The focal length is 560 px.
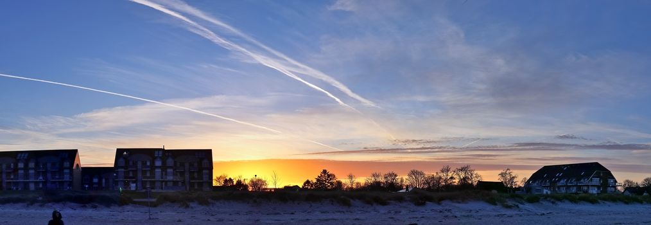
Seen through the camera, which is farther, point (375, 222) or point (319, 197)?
point (319, 197)

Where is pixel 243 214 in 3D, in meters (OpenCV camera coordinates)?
(-7.41, 9.14, 50.22)

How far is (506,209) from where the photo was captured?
6172cm

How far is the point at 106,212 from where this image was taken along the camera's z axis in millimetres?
47062

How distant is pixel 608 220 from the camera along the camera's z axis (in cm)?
5134

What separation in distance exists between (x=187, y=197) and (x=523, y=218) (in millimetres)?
31628

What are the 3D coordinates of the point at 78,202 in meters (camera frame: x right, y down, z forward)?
(-22.03, 7.97, 49.78)

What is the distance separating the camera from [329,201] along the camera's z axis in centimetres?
5669

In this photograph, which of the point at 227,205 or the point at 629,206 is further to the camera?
the point at 629,206

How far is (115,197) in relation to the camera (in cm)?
5269

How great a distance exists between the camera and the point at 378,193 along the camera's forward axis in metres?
63.9

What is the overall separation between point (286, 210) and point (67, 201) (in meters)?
19.5

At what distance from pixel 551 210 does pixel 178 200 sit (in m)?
41.8

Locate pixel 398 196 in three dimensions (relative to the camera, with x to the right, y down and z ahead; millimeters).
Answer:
(7917, 9103, 60750)

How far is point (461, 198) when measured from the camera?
206 ft

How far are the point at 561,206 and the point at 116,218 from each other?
52.7 metres

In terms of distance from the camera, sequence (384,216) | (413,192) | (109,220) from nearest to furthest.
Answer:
(109,220) < (384,216) < (413,192)

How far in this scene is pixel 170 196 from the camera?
2137 inches

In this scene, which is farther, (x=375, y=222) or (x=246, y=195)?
(x=246, y=195)

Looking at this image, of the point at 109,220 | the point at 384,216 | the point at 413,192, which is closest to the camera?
the point at 109,220

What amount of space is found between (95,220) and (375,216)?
76.3 feet

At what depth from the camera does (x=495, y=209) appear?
60688mm

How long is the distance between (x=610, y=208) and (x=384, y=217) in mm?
40044
